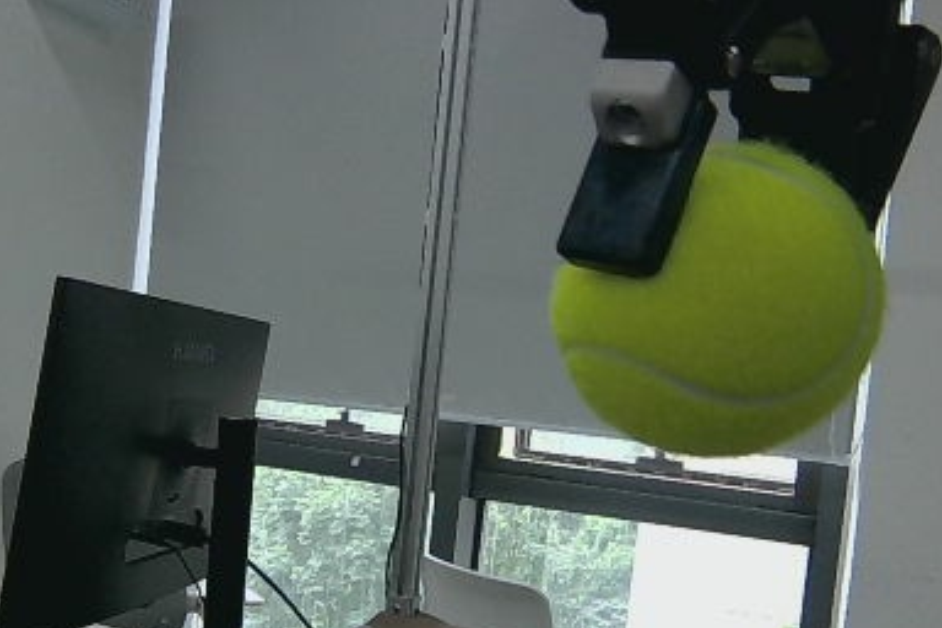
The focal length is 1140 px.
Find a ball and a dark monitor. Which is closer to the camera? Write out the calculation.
Ball: at (715, 356), depth ≈ 24.0 cm
Dark monitor: at (148, 388), depth ≈ 110.1 cm
Comparison: 24.0 < 110.1
Answer: ball
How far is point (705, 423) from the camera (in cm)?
25.2
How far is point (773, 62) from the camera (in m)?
0.273
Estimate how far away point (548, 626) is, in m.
2.000
